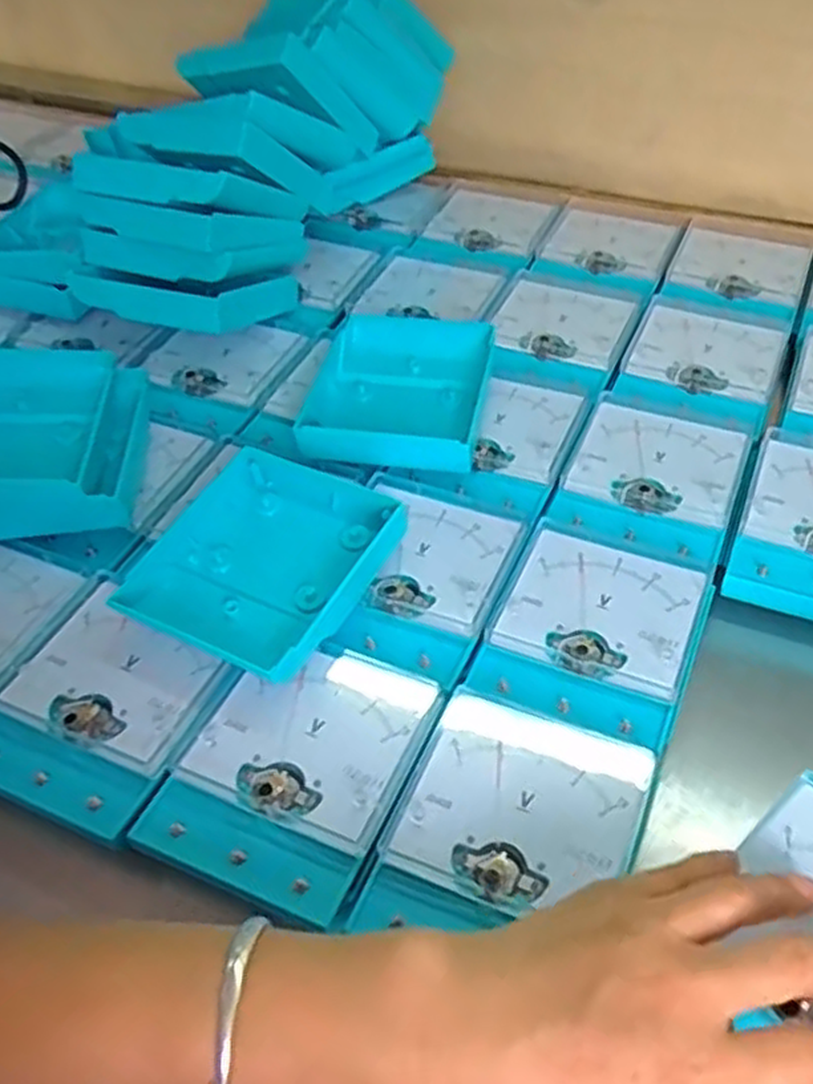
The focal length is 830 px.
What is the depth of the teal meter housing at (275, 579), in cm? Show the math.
Edges: (329, 473), (208, 653)
Physical size ≈ 11.2 cm
Size in the image = √((329 - 208)² + (653 - 473)²) = 217 px
Distance from the camera = focal length · physical size / size in the image = 830 · 11.2 / 217 = 42.8 cm
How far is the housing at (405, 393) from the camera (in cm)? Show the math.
Edges: (300, 409), (483, 408)
Physical size ≈ 11.5 cm
Size in the image = √((483 - 300)² + (409 - 408)²) = 183 px
Distance from the camera = focal length · physical size / size in the image = 830 · 11.5 / 183 = 52.2 cm
